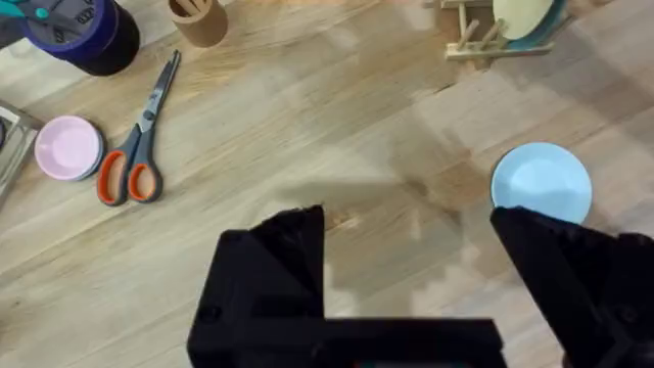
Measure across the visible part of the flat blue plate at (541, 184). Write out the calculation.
Real size ~ 11.3 cm
Edge pixels: (495, 169), (592, 189)
Size in pixels = sqrt((592 - 495)**2 + (189 - 169)**2) = 99 px
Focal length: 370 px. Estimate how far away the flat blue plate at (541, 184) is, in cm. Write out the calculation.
Depth = focal length * real size / size in pixels = 370 * 11.3 / 99 = 42.2 cm
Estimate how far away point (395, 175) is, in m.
0.452
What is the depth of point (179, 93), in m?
0.475
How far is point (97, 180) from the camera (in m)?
0.453
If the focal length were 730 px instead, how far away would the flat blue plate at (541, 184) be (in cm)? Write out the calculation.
Depth = focal length * real size / size in pixels = 730 * 11.3 / 99 = 83.3 cm
